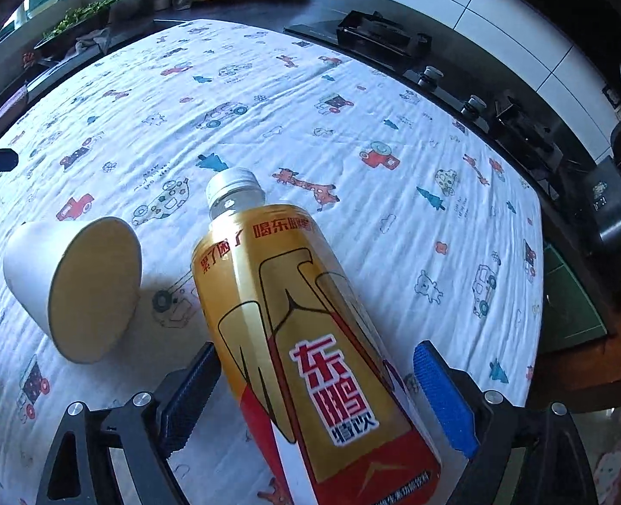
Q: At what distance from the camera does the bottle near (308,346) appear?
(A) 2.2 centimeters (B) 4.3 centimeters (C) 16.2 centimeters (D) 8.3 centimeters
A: D
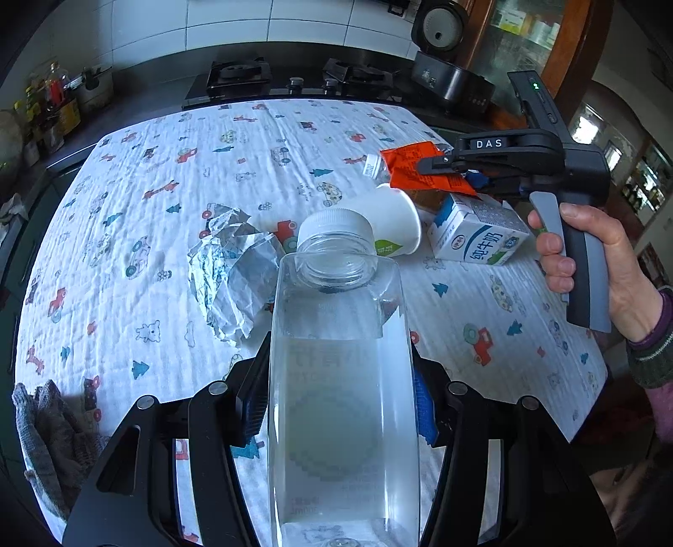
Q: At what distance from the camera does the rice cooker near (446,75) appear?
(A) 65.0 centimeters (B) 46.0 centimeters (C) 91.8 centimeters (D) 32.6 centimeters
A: A
